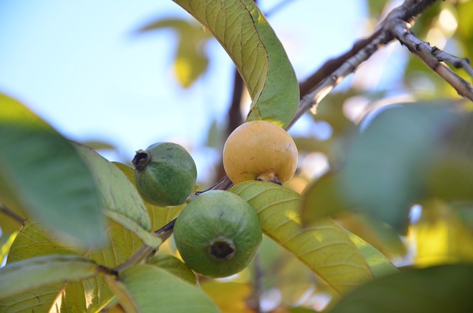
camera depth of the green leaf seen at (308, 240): 38cm
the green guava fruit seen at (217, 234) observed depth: 37cm
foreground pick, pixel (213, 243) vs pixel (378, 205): pixel (378, 205)
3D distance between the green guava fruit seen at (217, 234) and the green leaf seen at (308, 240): 4cm
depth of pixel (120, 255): 41cm
